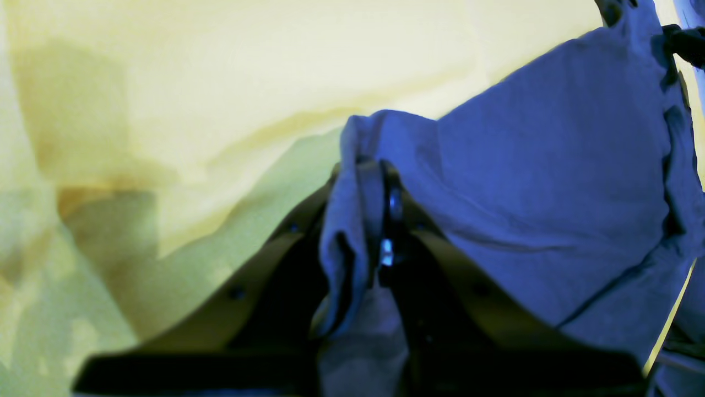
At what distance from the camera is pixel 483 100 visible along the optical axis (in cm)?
20.0

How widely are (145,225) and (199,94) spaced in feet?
0.191

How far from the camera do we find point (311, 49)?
15.0cm

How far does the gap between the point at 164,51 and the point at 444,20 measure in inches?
6.39

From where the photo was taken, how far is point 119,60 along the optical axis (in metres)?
0.115

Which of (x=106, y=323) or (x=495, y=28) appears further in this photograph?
(x=495, y=28)

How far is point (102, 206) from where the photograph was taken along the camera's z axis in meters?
0.110

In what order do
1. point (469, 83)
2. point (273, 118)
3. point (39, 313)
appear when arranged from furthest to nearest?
point (469, 83), point (273, 118), point (39, 313)

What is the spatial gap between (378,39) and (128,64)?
120 mm

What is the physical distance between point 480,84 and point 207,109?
16.9 cm

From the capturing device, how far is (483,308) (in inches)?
2.40

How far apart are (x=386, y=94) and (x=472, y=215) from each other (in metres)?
0.089

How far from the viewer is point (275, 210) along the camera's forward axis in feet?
0.452

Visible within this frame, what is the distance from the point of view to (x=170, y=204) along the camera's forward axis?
0.120 metres

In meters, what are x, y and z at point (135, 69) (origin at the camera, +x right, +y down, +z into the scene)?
(-0.088, -0.052, 0.117)

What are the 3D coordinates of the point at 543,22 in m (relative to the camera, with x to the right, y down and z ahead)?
(0.162, -0.157, 0.259)

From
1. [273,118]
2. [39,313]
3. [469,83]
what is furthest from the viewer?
[469,83]

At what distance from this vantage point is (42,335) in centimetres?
9.6

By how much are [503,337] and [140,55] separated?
0.507ft

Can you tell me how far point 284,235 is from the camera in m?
0.086

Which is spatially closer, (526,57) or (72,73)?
(72,73)

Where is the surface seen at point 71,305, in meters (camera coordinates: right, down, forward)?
(-0.099, 0.036, 0.102)

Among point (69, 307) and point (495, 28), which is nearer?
point (69, 307)
